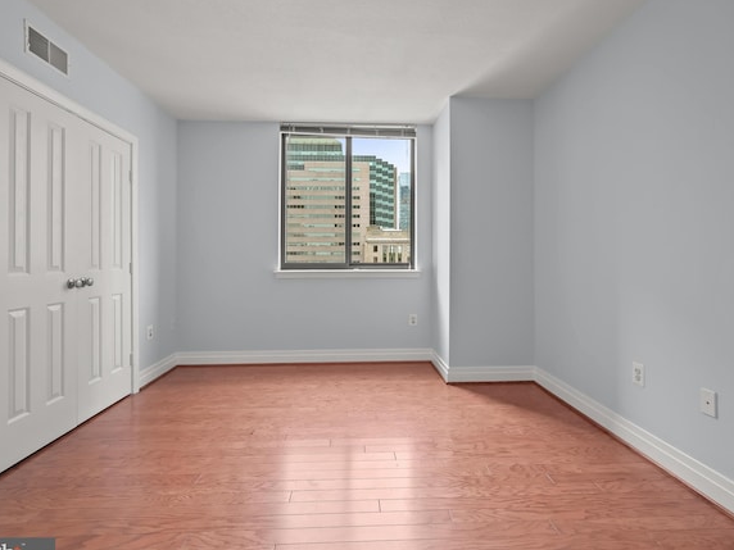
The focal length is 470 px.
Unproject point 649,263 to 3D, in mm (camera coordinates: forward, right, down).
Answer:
(2488, 1507, -63)

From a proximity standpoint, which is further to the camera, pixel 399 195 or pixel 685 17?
pixel 399 195

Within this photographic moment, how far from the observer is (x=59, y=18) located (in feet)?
8.68

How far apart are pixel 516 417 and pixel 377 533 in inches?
64.6

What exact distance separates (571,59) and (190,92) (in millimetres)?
2947

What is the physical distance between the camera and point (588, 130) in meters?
3.11

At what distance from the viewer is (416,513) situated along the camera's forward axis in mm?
1957

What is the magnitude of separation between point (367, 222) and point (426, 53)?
2130mm

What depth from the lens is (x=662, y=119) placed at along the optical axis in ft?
7.77

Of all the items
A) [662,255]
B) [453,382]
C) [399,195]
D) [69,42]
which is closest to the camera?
[662,255]

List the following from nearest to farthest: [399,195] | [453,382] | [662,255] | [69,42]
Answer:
[662,255], [69,42], [453,382], [399,195]

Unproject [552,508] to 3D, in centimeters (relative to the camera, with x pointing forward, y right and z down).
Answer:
(199, 78, 98)

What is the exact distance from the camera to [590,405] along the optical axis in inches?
122

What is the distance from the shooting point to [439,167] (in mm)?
4433

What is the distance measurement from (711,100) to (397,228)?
315cm

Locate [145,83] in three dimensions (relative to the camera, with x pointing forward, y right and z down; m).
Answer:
(3.63, -1.74, -1.51)

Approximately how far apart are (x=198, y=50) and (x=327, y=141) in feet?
6.40

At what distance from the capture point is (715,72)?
202 centimetres

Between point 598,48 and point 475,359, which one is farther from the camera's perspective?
point 475,359

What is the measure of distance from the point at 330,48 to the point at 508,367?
9.53 feet

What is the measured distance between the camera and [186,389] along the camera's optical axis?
385cm

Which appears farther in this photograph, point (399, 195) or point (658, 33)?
point (399, 195)

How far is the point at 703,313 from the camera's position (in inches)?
83.2
